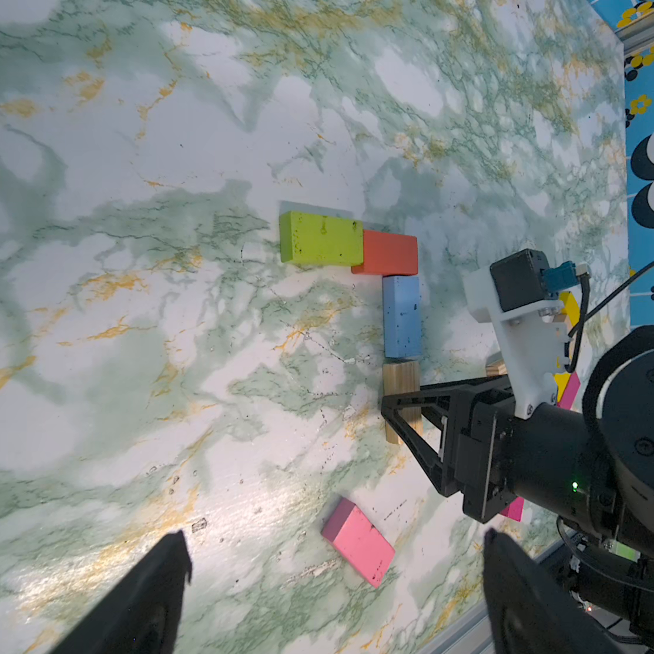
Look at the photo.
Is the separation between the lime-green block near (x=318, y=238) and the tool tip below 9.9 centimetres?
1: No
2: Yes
1
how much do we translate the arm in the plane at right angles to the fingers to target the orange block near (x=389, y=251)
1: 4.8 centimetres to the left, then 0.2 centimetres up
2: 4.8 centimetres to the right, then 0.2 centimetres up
2
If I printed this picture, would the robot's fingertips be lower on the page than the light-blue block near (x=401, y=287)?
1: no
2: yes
2
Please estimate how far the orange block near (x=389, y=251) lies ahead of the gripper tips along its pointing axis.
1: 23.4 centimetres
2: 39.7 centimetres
1
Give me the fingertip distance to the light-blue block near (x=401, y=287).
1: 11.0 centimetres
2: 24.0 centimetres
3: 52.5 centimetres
2
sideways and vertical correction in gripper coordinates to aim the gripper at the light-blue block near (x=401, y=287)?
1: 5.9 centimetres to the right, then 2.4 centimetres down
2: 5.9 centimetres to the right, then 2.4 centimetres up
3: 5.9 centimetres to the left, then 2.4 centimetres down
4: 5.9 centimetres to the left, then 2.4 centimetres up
1
